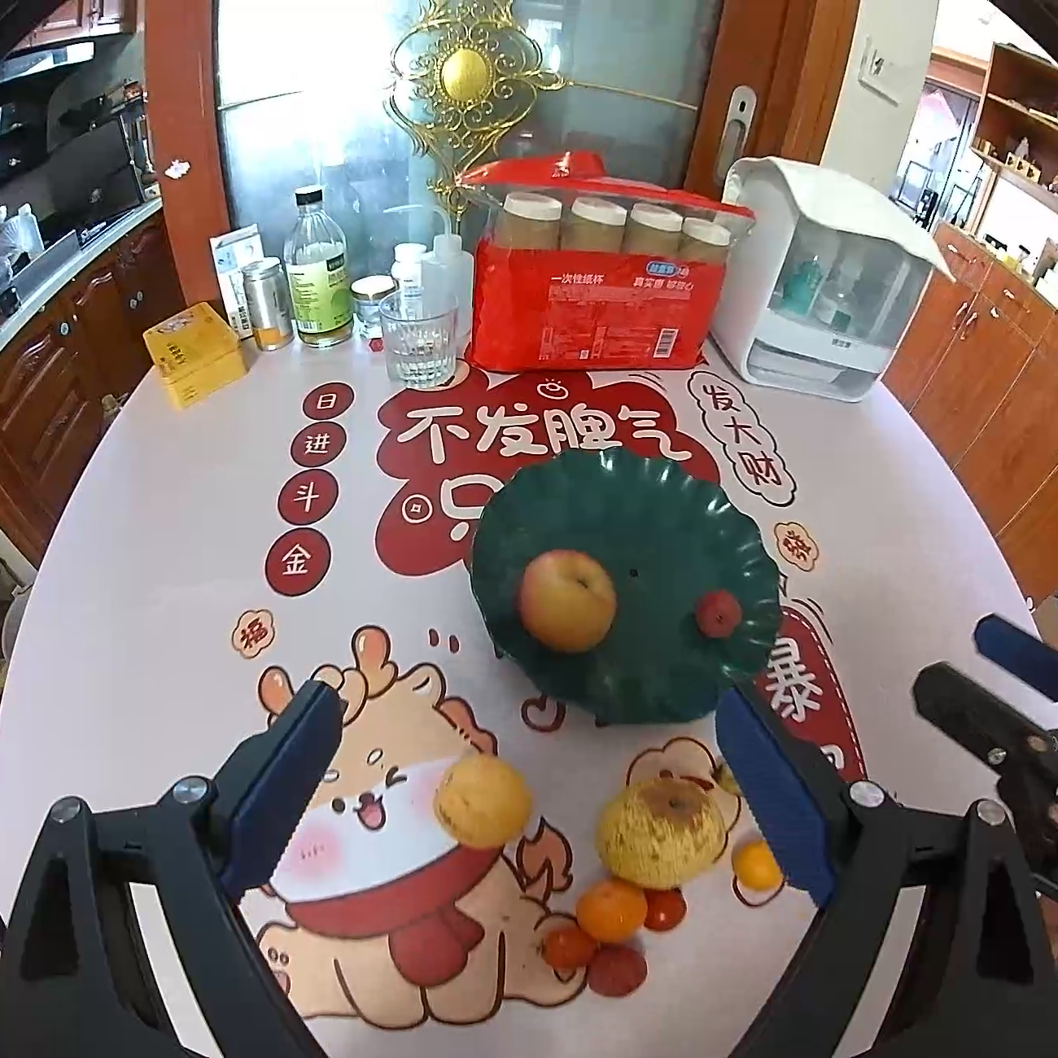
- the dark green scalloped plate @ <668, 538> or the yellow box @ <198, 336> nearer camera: dark green scalloped plate
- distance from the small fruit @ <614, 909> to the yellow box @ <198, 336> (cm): 67.7
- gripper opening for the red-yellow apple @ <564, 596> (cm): 6.1
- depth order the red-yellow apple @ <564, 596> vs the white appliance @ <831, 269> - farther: white appliance
